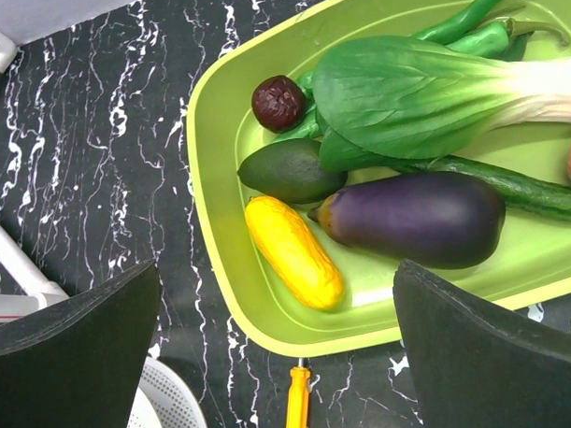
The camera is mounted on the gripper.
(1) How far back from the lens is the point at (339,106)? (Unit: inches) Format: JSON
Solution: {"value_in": 11.2}
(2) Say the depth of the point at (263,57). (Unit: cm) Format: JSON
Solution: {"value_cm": 37.6}
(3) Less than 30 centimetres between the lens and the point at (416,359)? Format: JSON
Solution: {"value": true}
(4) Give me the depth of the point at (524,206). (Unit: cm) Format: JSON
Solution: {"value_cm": 30.9}
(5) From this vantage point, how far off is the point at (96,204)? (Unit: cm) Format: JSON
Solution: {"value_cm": 47.7}
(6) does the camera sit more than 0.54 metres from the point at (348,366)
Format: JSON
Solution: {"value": false}
